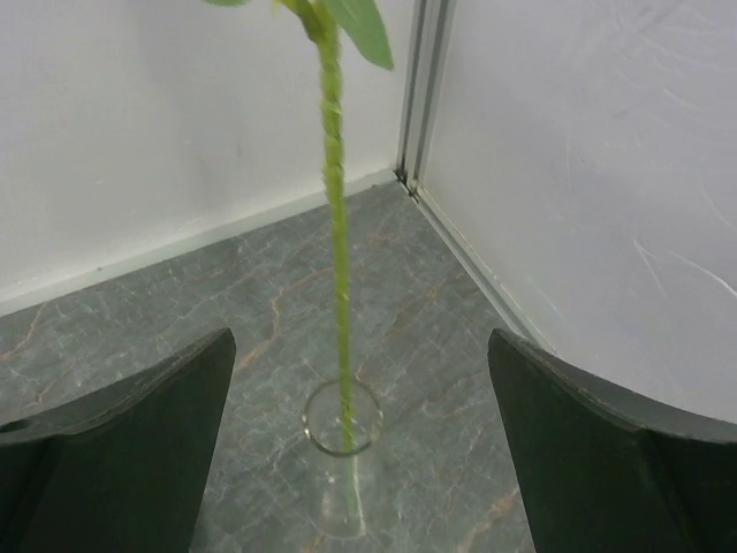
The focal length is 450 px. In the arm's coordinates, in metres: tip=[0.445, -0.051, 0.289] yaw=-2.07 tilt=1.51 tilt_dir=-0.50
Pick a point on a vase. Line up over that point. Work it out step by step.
Vase: pixel (347, 495)
Spot straight below the gripper: (359, 501)
Gap right in the picture ≈ -0.010 m
Gap up in the picture ≈ 0.005 m
Picture right, in the arm's axes = (cos(yaw), sin(yaw)) = (cos(-2.07), sin(-2.07)) = (-0.479, -0.878)
Picture up, in the arm's axes = (-sin(yaw), cos(yaw)) = (0.878, -0.479)
Move = gap right × picture right + gap up × picture up = -0.010 × (-0.479, -0.878) + 0.005 × (0.878, -0.479) = (0.009, 0.006) m
Goal = tip + move = (0.445, -0.051) + (0.009, 0.006) = (0.454, -0.045) m
Distance to move = √(0.009² + 0.006²) = 0.011 m
Lined up already (within 0.02 m)? 0.011 < 0.02, so yes
